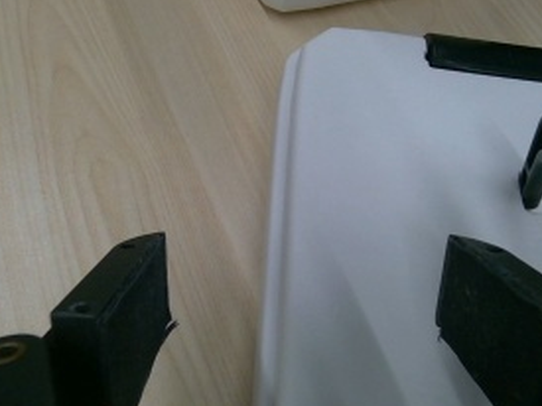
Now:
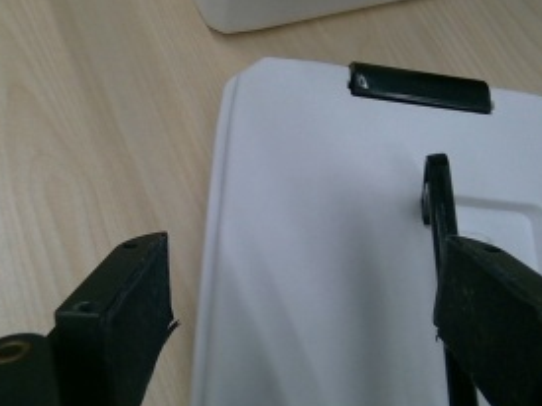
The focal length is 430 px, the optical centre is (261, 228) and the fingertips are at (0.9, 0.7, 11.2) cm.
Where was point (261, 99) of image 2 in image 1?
[329, 70]
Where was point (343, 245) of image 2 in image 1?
[432, 230]
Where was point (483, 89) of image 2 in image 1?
out of view
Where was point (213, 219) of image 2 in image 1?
[279, 203]
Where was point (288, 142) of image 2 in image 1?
[362, 116]
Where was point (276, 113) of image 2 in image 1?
[347, 85]
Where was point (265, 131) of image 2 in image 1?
[335, 103]
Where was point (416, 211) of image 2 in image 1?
[514, 193]
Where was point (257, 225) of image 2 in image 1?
[330, 207]
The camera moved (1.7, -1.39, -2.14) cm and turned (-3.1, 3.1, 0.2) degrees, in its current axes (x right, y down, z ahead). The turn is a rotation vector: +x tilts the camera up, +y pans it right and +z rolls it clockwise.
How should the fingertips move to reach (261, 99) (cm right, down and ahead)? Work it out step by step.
Match in image 1: (329, 70)
Lens distortion: small
With the camera's turn undone = (329, 70) rotated by (3.1, -3.1, -0.2) degrees = (306, 44)
Shift in y = 44 - 99 = -55 px
Pixels from centre = 44 - 228 = -184 px
Depth = (focal length * move down - pixels from centre * move ahead) / shift = (430 * (-1.39) - (-184) * (-2.14)) / (-55) = (-597.7 - 393.76) / (-55) = -991.46 / (-55) = 18.0 cm
Right of the camera = (x - centre x) * depth / focal length = (261 - 261) * 18.0 / 430 = 0.0 cm
Down from the camera = (y - centre y) * depth / focal length = (99 - 228) * 18.0 / 430 = -5.4 cm
Offset = (right, down, depth) - fingertips = (0.0, -5.4, 18.0) - (0.9, 0.7, 11.2) = (-0.9, -6.1, 6.8) cm
Would closing now pinch that exact spot? no
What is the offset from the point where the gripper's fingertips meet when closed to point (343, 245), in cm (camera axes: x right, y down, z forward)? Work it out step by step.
Match in image 1: (432, 230)
Lens distortion: small
With the camera's turn undone = (432, 230) rotated by (3.1, -3.1, -0.2) degrees = (406, 206)
Shift in x = 406 - 343 = 63 px
Pixels from centre = 406 - 261 = 145 px
Depth = (focal length * move right - pixels from centre * move ahead) / shift = (430 * 1.7 - 145 * (-2.14)) / 63 = (731 - (-310.3)) / 63 = 1041.3 / 63 = 16.5 cm
Right of the camera = (x - centre x) * depth / focal length = (343 - 261) * 16.5 / 430 = 3.1 cm
Down from the camera = (y - centre y) * depth / focal length = (245 - 228) * 16.5 / 430 = 0.7 cm
Offset = (right, down, depth) - fingertips = (3.1, 0.7, 16.5) - (0.9, 0.7, 11.2) = (2.2, 0.0, 5.3) cm
Would closing now pinch that exact spot? no
